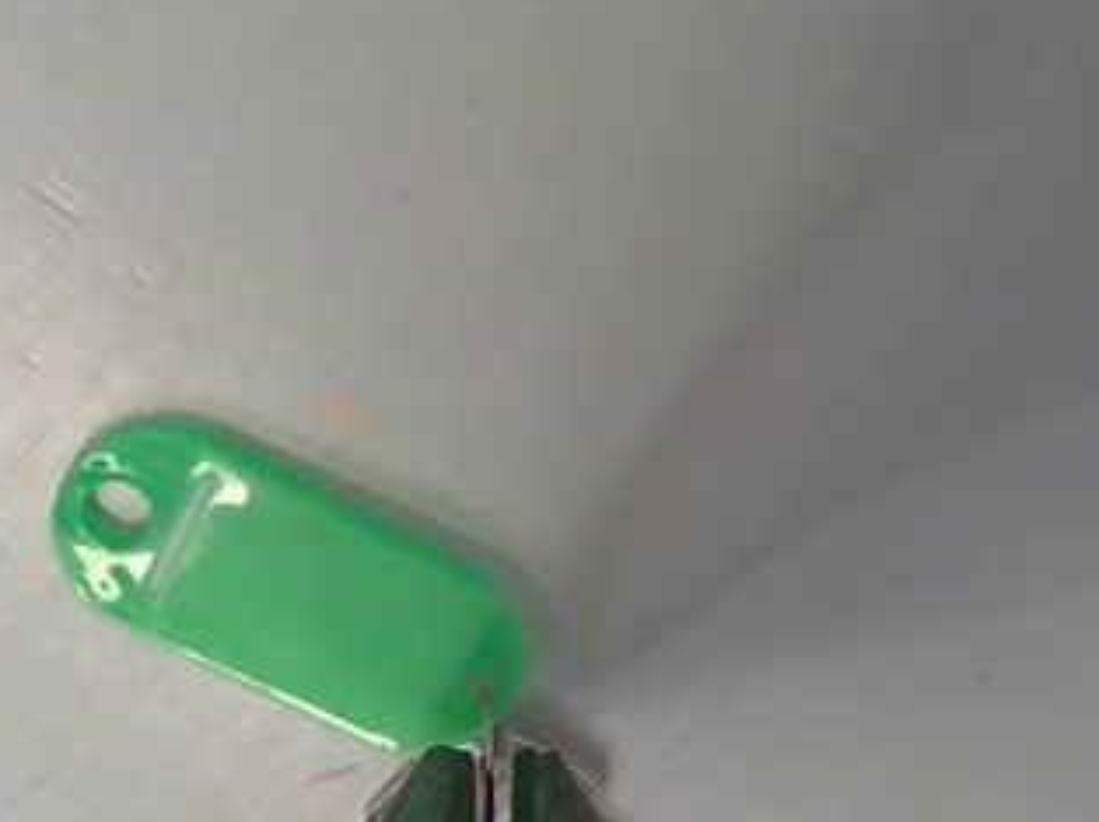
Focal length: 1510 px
How much length does the green key have? Answer in a sentence.
Measured end to end, the green key is approximately 0.050 meters.

What's the distance from my viewpoint to the green key? Answer in a sentence.
In camera coordinates, the green key has a depth of 0.146 meters.

